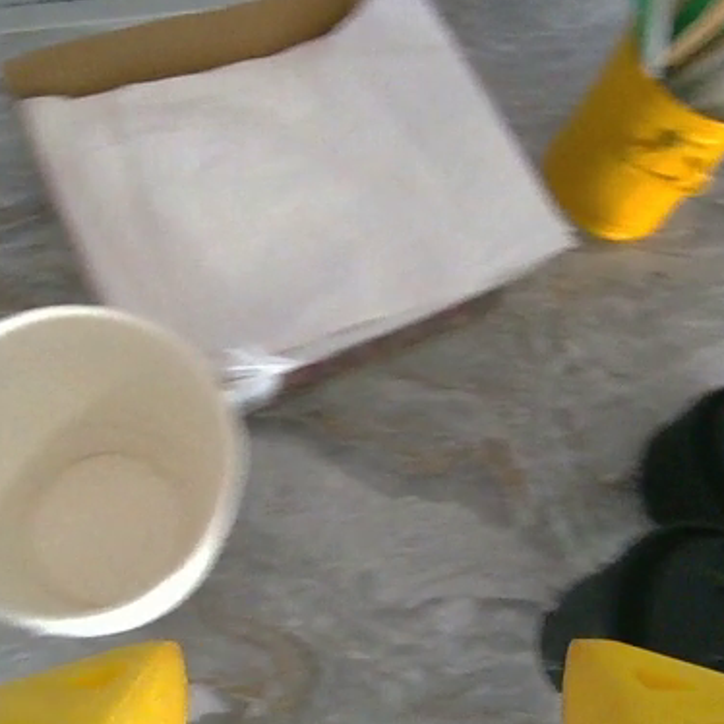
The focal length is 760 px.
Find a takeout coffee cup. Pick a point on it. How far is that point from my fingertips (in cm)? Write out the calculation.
Where the fingertips would meet: at (374, 685), depth ≈ 9.3 cm
Takeout coffee cup: at (64, 469), depth ≈ 30.0 cm
Ahead = object depth - fingertip depth = 30.0 - 9.3 = 20.7 cm
Right of the fingertips ≈ -12.0 cm
Down from the fingertips ≈ -0.7 cm
Straight-line distance = sqrt(ahead^2 + right^2 + down^2) = sqrt(20.7^2 + (-12.0)^2 + (-0.7)^2) = 23.9 cm
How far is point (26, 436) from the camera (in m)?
0.254
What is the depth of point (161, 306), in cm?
39.3
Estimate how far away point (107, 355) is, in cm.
23.5
